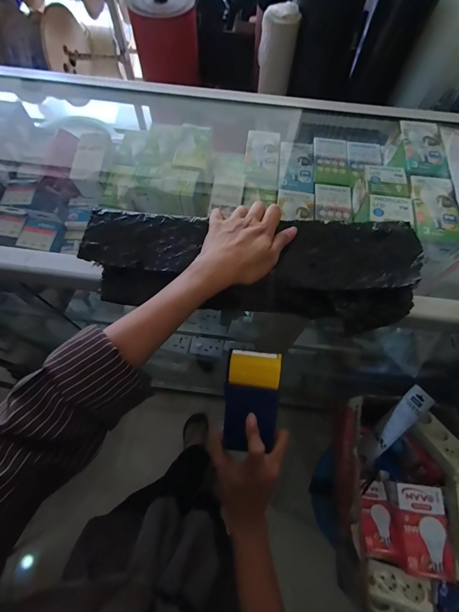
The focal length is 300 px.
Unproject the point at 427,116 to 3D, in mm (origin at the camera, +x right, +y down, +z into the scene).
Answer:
(354, -339, 533)

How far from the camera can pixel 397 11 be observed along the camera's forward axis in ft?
2.948

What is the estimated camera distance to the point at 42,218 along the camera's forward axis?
0.553m

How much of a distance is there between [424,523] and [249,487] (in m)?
0.483

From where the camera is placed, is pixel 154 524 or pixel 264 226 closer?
pixel 264 226

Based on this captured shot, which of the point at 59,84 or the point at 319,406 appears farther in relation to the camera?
the point at 319,406

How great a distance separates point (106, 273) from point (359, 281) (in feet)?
0.963

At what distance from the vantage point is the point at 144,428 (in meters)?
1.895

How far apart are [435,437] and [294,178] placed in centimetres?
64.3

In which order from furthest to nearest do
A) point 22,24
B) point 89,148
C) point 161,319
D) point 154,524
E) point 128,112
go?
point 128,112, point 22,24, point 89,148, point 154,524, point 161,319

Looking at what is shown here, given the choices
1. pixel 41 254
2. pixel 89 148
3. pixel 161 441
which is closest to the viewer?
pixel 41 254

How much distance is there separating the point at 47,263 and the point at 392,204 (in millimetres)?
484

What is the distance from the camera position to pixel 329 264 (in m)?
0.336

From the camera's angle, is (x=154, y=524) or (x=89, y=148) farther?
(x=89, y=148)

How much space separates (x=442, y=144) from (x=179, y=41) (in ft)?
3.972

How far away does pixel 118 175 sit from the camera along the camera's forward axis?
0.545 meters

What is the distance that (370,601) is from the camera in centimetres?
58.1

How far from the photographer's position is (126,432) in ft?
6.231

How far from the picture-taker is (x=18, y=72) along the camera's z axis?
22.20 inches

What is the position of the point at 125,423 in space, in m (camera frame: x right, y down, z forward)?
(-0.664, 0.749, 1.902)

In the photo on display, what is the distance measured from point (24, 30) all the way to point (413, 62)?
151.1 cm

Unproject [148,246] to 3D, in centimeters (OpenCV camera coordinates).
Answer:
(-9.1, -6.7, 33.6)

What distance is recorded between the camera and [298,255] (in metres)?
0.338
